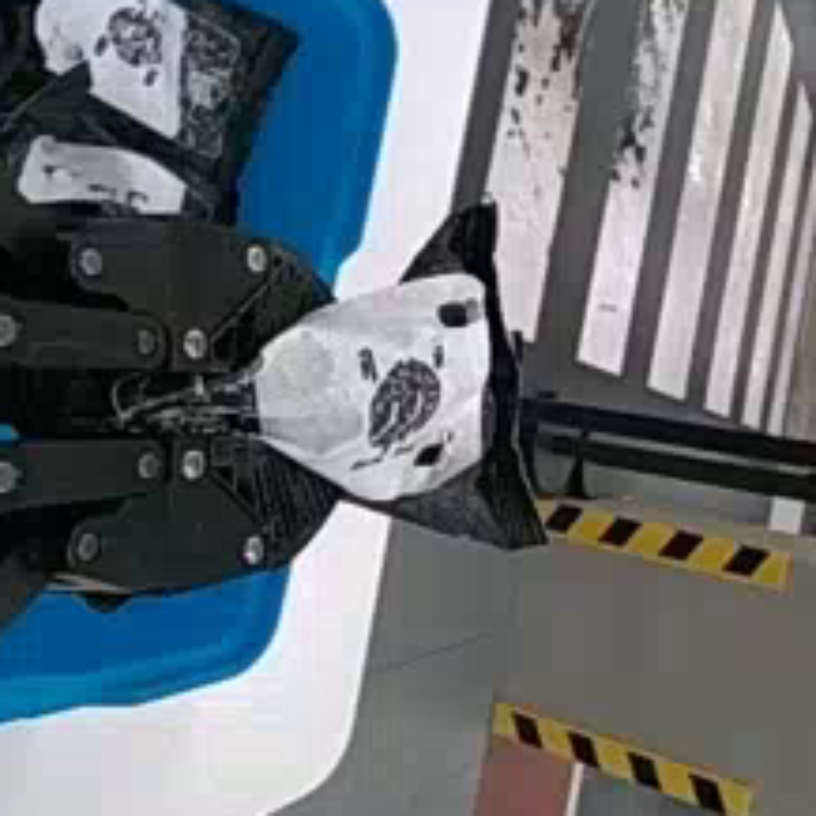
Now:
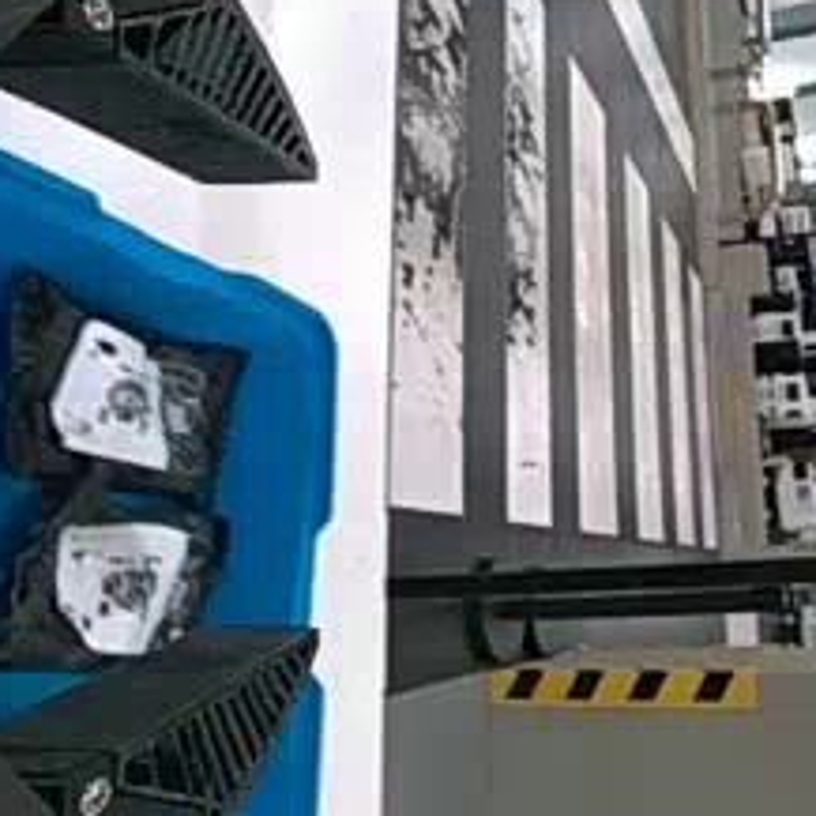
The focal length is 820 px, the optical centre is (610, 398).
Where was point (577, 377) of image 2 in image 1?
[676, 232]
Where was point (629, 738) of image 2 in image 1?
[653, 593]
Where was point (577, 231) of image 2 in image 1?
[708, 77]
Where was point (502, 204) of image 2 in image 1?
[633, 28]
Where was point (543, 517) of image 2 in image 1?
[613, 364]
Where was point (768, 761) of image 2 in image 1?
[783, 643]
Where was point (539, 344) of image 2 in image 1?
[644, 188]
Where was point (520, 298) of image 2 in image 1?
[634, 136]
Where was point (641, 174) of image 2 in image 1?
[789, 30]
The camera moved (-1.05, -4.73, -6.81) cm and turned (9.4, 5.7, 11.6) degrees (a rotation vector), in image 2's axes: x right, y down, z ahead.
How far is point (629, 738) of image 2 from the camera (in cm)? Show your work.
Match in image 1: (653, 593)
Lens distortion: small
With the camera's turn undone = (653, 593) rotated by (-9.4, -5.7, -11.6) degrees = (626, 736)
Disparity in x = 626 - 629 = -3 px, too small to triangulate
Depth by eye ≈ 230.1 cm
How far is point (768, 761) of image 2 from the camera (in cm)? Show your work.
Match in image 1: (783, 643)
Lens distortion: small
With the camera's turn undone = (783, 643) rotated by (-9.4, -5.7, -11.6) degrees = (769, 757)
Disparity in y = 757 - 761 = -4 px, too small to triangulate
Depth by eye ≈ 218.6 cm
